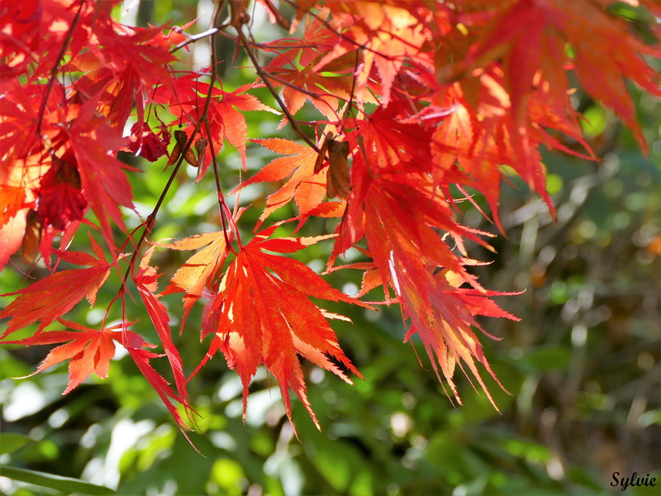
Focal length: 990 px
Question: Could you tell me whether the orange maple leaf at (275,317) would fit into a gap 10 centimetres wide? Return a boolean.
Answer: True

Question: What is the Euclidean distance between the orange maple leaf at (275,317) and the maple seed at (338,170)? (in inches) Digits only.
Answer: 2.8

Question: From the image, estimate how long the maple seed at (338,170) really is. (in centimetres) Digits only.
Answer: 1.9

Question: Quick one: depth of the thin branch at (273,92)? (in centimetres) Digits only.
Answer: 35.6

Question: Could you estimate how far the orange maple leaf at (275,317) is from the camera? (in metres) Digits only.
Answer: 0.378

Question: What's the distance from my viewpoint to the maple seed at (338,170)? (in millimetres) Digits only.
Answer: 337

